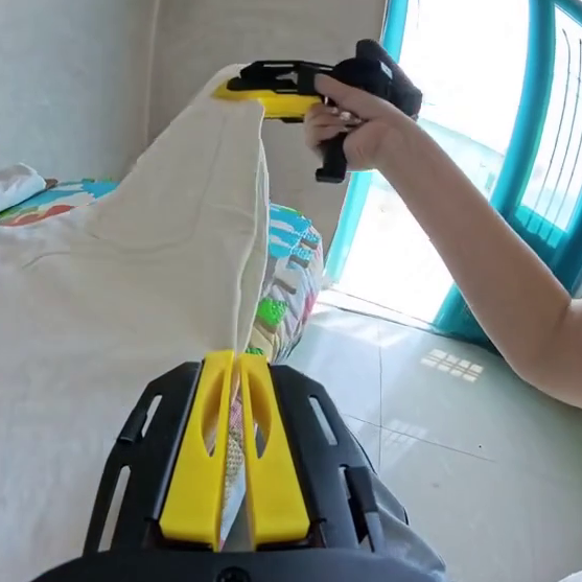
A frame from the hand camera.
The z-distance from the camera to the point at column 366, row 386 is 1.75 meters.
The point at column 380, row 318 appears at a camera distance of 2.45 meters.
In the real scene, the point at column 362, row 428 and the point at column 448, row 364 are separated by 1.12 meters, point to point.
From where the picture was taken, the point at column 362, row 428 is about 1.46 meters away.
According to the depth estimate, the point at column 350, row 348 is 2.04 meters from the camera.
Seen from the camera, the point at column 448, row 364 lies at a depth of 2.15 meters.
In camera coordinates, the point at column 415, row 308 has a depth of 2.36 meters.
